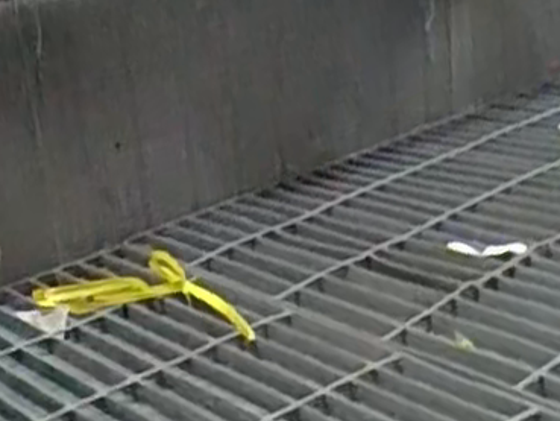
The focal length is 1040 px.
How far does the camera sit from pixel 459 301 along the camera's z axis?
1337 millimetres

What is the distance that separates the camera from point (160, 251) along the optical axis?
1.537 m

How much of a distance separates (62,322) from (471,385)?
53.4cm

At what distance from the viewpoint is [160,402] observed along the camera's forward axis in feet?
3.881

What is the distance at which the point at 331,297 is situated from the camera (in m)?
1.370

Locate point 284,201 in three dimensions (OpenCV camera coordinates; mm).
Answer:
(5, -13, 1728)

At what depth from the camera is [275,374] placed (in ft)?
4.080

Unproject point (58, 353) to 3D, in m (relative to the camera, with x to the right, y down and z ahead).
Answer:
(-0.292, 0.188, 1.337)

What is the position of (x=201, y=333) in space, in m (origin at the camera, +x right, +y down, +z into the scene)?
(-0.101, 0.157, 1.311)

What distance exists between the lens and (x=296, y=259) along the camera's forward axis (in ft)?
5.189

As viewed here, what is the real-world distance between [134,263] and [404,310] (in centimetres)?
41.8

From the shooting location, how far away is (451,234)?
154.5 cm

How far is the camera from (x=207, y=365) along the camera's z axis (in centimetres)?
126.9

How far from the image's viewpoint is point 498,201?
1.640 metres
